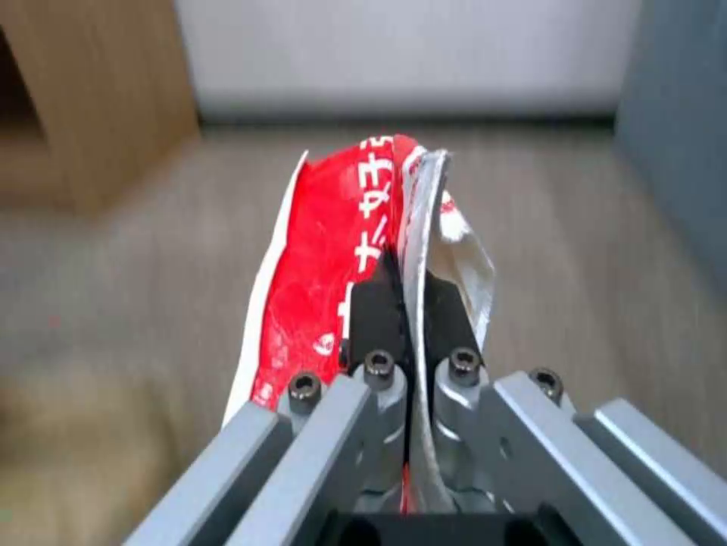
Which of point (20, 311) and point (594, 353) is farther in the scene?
point (20, 311)

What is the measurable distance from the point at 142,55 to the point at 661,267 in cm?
81.6

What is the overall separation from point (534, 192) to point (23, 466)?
0.64 meters

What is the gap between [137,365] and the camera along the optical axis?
0.38 meters

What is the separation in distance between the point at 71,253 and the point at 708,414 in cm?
75.5

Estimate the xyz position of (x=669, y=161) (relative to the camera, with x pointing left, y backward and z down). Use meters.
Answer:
(-0.386, -0.461, -0.106)

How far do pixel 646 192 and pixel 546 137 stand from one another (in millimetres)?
211

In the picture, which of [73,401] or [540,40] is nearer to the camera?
[73,401]

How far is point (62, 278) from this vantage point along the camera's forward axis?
1.604ft

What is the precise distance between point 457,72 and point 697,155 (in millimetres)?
390

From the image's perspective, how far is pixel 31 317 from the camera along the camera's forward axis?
0.44m

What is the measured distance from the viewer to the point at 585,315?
0.39 m

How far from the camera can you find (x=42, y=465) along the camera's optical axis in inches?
10.57

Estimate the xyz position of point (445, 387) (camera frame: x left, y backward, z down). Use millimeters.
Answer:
(-20, -92, 21)

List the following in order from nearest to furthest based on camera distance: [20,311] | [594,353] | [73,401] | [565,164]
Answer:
[73,401] < [594,353] < [20,311] < [565,164]

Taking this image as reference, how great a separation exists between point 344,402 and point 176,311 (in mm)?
417

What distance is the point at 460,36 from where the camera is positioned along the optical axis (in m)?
0.66

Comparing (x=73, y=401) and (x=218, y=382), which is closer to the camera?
(x=73, y=401)

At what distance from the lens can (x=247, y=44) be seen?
2.394 feet

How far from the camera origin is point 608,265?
44.6 cm

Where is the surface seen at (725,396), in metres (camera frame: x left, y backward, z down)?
(-0.312, -0.317, 0.080)

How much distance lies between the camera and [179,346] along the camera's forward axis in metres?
0.40

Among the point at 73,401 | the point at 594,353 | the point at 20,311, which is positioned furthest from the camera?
the point at 20,311
